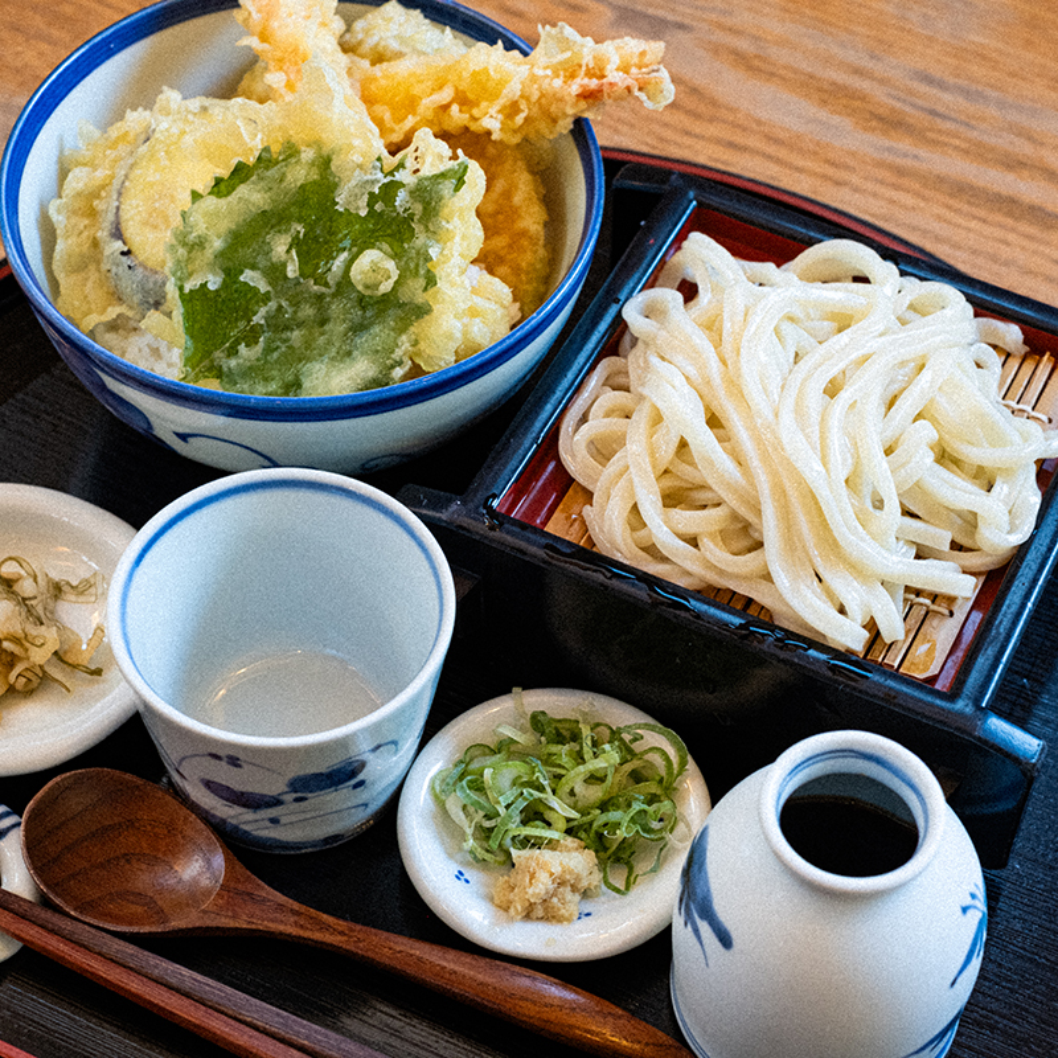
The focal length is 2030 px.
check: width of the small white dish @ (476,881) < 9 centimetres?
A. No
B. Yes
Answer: B
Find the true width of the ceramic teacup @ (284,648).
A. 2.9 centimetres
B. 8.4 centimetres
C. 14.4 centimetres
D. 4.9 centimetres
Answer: B
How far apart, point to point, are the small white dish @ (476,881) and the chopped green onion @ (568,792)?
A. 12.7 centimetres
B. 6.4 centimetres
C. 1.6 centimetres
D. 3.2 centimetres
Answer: D
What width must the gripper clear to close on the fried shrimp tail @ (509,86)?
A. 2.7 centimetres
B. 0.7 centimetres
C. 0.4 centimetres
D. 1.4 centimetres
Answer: A
